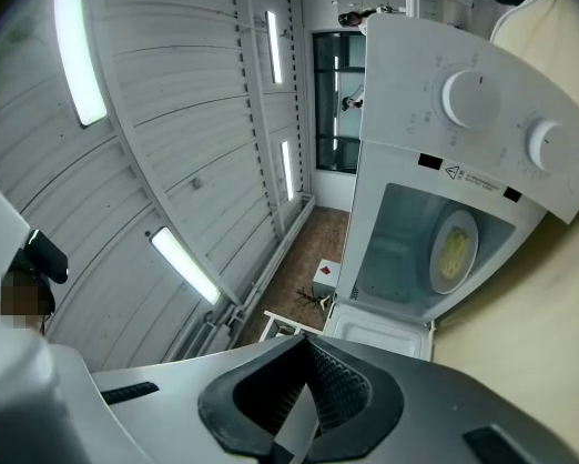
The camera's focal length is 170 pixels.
**the depth at the spot at (424,375)? A rough figure will do.**
approx. 4 cm

**Next, the distance between the spot at (424,375) and the spot at (336,391). A rough figure will do.**
approx. 5 cm

**How far does the camera sit from the spot at (365,377)? A rough figure will do.**
approx. 5 cm

**Relative to the camera, is the spot at (376,392) farther off than the spot at (336,391)? Write 1 for yes and 0 for no.**
0

**Please report the distance between the lens and the spot at (392,382). A rough figure will do.**
approx. 4 cm

**Work out how far the spot at (392,382) is from the spot at (365,377). A rough figure will do.**
approx. 1 cm

